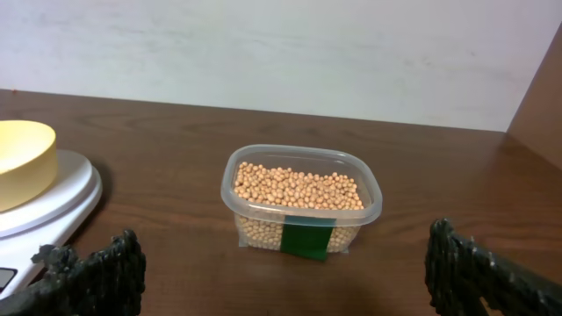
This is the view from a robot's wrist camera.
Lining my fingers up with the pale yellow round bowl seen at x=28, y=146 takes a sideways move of 278 mm to the left.
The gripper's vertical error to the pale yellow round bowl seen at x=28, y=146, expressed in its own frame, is 48 mm down.
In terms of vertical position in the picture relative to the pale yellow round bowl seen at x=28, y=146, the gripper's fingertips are further down.
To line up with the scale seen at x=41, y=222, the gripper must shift left.
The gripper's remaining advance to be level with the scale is 140 mm.
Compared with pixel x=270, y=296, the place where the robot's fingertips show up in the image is higher.
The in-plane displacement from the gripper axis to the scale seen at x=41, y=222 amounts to 222 mm to the left and 94 mm down.
